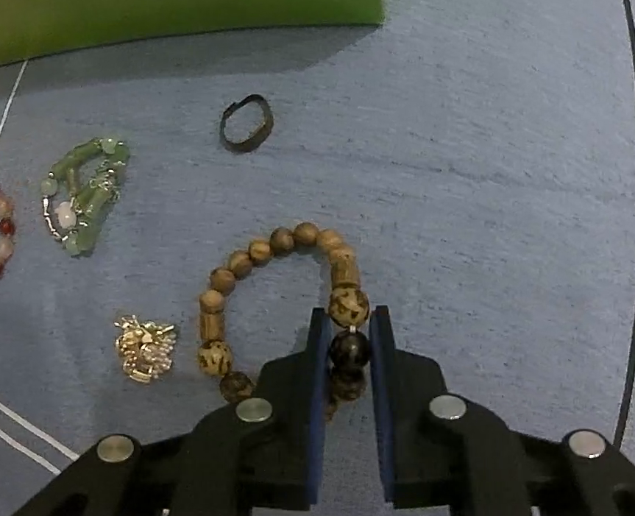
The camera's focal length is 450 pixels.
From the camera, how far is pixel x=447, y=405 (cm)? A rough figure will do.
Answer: Around 8cm.
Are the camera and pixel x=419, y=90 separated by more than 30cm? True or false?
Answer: False.
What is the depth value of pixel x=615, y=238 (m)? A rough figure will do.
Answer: Around 0.13m.
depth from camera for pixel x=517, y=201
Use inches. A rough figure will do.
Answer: Around 5in.
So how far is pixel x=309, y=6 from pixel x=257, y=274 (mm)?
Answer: Around 97mm.
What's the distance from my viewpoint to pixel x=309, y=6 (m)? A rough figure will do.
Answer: Around 0.15m.
